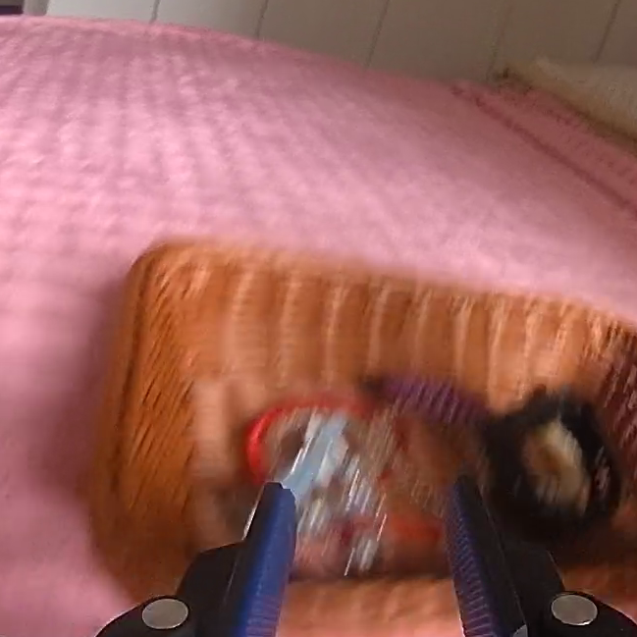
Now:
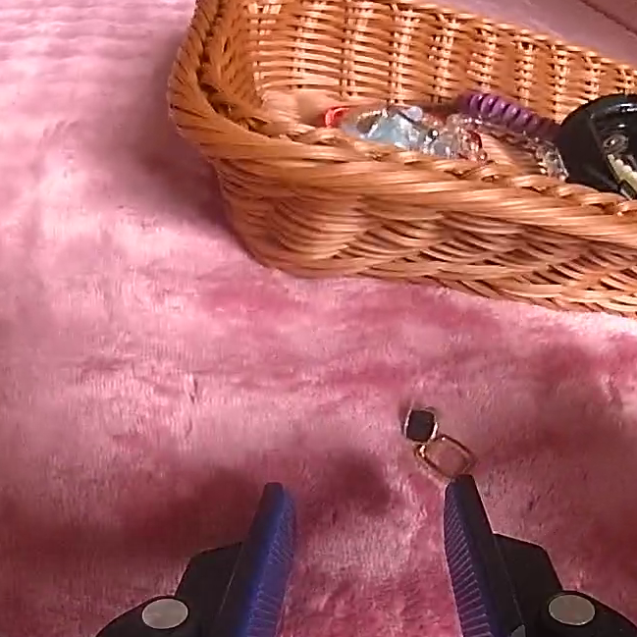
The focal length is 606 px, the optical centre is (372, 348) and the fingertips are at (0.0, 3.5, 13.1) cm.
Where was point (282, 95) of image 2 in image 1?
[209, 388]
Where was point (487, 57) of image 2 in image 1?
[418, 325]
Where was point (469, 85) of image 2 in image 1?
[400, 360]
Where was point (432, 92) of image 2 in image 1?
[362, 364]
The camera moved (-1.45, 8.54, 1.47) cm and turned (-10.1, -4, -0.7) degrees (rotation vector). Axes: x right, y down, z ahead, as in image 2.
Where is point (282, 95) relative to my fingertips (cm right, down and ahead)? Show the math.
Match in image 1: (209, 388)
Lens distortion: too large to triangulate
Depth by eye ≈ 26.2 cm
Right of the camera ≈ -4.2 cm
Down from the camera ≈ -11.8 cm
From the fingertips = (right, down, depth) - fingertips = (-4.2, -11.8, 26.2) - (0.0, 3.5, 13.1) = (-4.2, -15.3, 13.1) cm
Between the fingers? no
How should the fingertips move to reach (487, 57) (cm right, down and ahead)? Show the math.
Match in image 1: (418, 325)
Lens distortion: too large to triangulate
Depth by eye ≈ 28.8 cm
Right of the camera ≈ 6.0 cm
Down from the camera ≈ -15.3 cm
From the fingertips = (right, down, depth) - fingertips = (6.0, -15.3, 28.8) - (0.0, 3.5, 13.1) = (6.0, -18.8, 15.7) cm
Between the fingers? no
